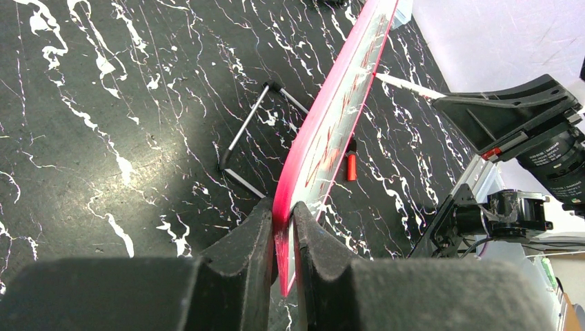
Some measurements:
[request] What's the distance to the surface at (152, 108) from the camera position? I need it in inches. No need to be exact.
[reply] Looks like 13 in.
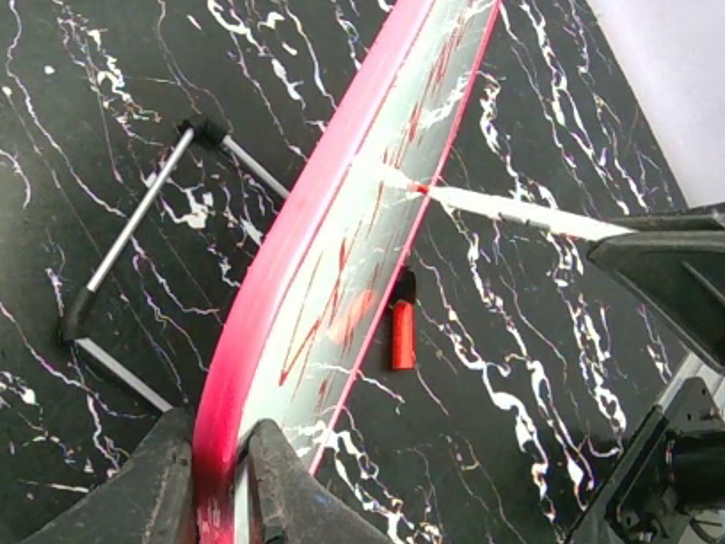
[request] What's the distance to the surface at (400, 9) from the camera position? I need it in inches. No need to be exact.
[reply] Looks like 6 in.
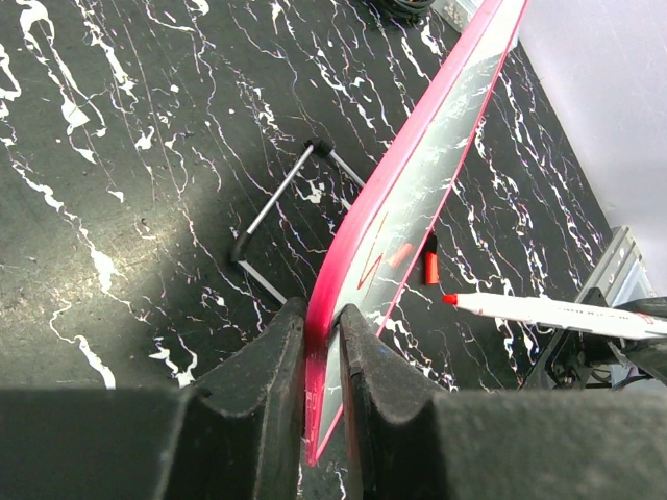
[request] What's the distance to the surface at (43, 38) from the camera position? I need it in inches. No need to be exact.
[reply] Looks like 12 in.
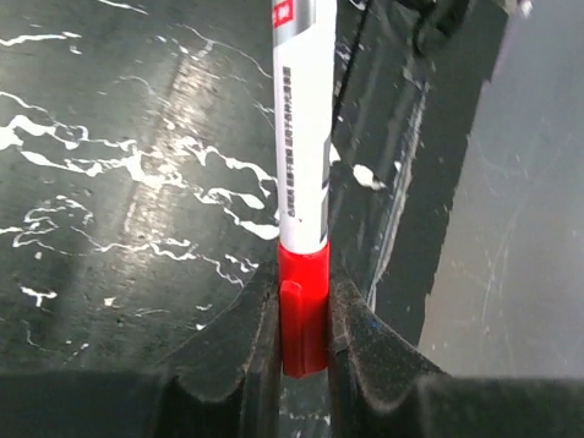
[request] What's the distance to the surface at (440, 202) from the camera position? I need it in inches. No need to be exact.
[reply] Looks like 16 in.
